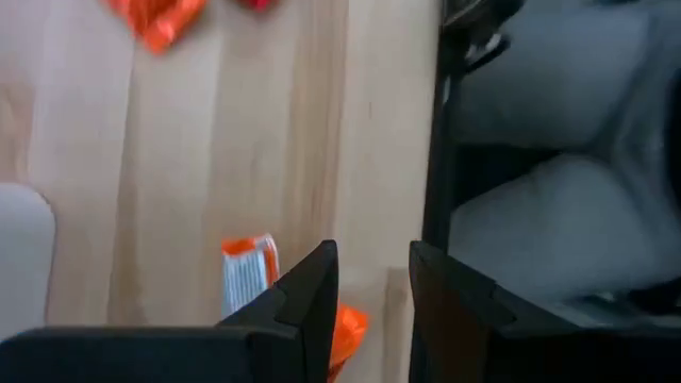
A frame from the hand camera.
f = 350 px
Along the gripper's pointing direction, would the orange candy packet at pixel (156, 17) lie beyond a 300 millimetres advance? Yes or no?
no
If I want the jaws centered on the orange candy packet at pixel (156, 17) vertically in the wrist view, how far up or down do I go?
up: 82 millimetres
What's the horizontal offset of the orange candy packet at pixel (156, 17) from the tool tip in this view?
left: 111 millimetres
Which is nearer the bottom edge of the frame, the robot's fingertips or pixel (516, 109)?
the robot's fingertips
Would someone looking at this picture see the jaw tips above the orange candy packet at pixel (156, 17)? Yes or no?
no
